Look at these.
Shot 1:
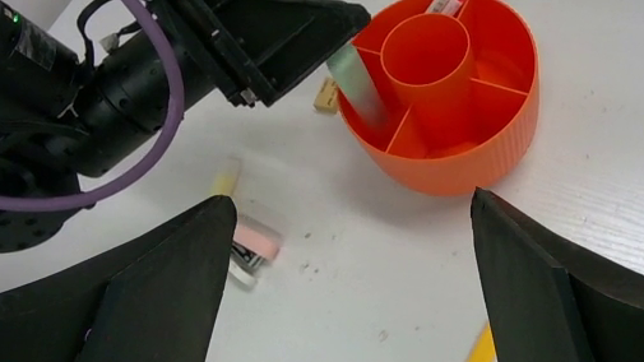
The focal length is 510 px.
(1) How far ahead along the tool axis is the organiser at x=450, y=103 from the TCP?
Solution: 0.165 m in the pointing direction.
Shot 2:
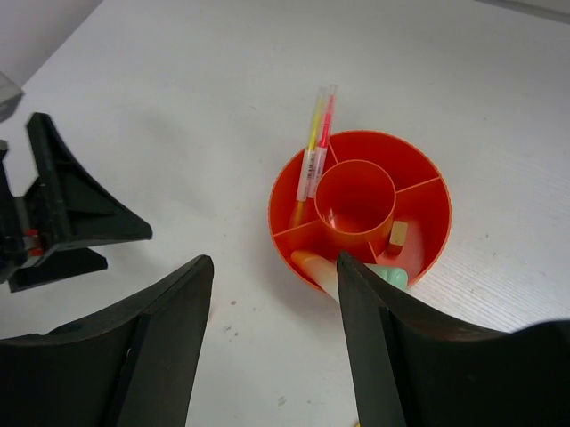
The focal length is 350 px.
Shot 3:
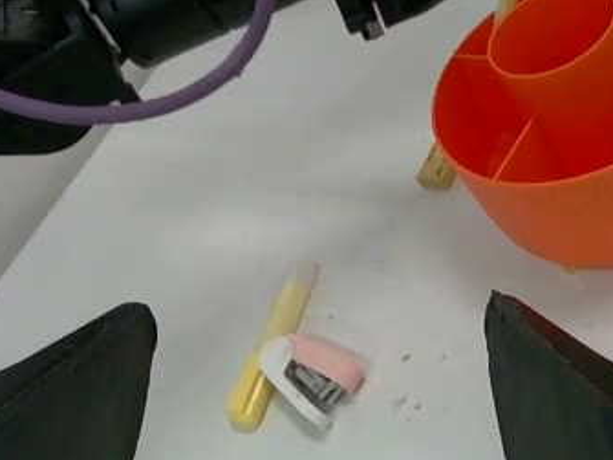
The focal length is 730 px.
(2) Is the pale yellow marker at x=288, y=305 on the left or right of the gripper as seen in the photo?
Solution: Should be left.
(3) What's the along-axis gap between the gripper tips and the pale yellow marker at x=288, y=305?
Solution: Roughly 0.188 m.
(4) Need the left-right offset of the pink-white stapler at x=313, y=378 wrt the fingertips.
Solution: It comes to 0.012 m left.
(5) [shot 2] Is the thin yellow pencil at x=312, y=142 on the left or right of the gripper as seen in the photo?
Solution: Right!
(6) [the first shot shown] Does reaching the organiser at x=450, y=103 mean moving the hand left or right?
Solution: Going by the photo, right.
